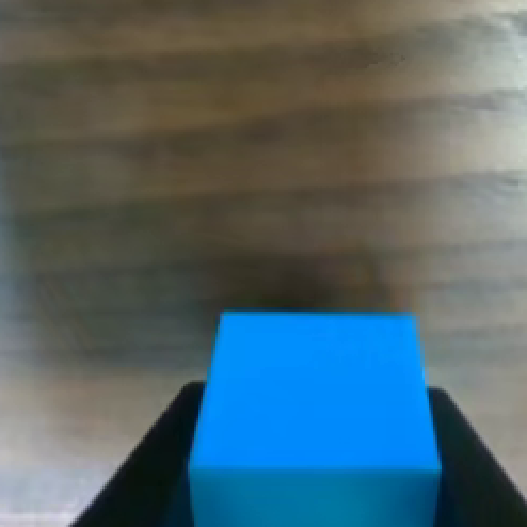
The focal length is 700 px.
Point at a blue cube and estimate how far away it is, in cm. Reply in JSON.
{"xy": [316, 464], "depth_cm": 6.8}
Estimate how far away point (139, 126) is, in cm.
8.6
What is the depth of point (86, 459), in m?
0.116
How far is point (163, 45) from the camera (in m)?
0.081
